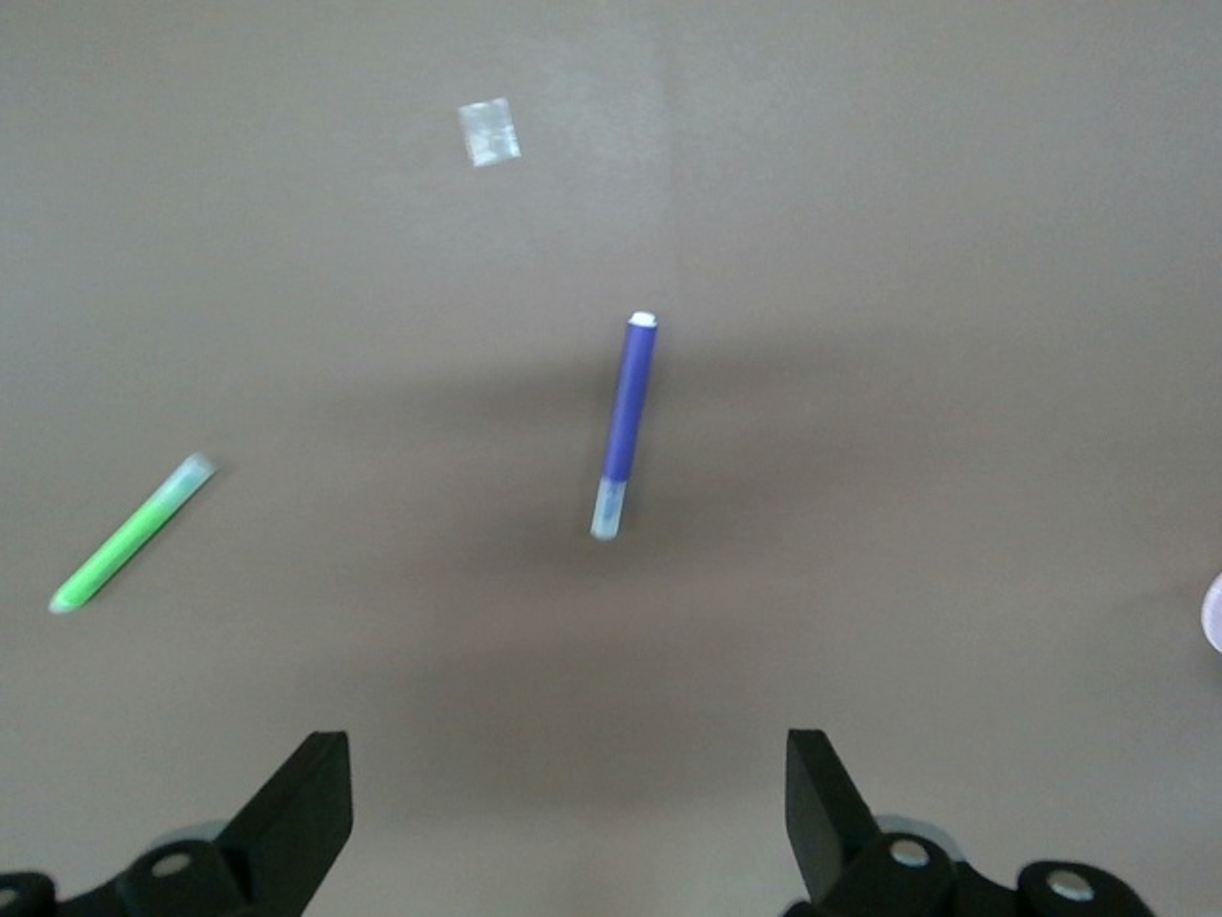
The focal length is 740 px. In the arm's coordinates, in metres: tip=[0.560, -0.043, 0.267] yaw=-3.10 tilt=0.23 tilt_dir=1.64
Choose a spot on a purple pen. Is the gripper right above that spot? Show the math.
Purple pen: pixel (625, 426)
Spot straight below the gripper: (595, 423)
Error right in the picture ~ 0.018 m
Error up in the picture ~ -0.001 m
Picture right, in the arm's axes = (cos(yaw), sin(yaw)) = (cos(-3.10), sin(-3.10)) = (-0.999, -0.042)
Picture up, in the arm's axes = (-sin(yaw), cos(yaw)) = (0.042, -0.999)
Move = error right * picture right + error up * picture up = 0.018 * (-0.999, -0.042) + (-0.001) * (0.042, -0.999) = (-0.018, 0.000) m
New position = tip + move = (0.560, -0.043) + (-0.018, 0.000) = (0.542, -0.043) m
Length of the move = sqrt((-0.018)**2 + 0.000**2) = 0.018 m
Lined up (within 0.02 m)? 0.018 < 0.02, so yes
